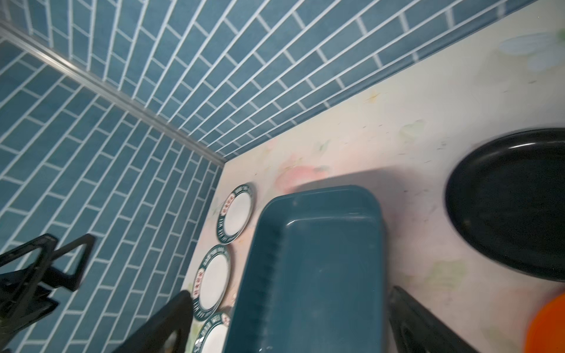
Q1. What is the depth gap between the gripper fingertips and the black plate located at 505,191, along the approach direction only, in centimeters?
A1. Counting only the direction the gripper points, the black plate located at 505,191 is ahead of the jaw tips by 13.6 cm.

Q2. So is the black plate located at 505,191 left of the fingers, or right of them?
A2. From the hand's current position, the black plate located at 505,191 is to the right.

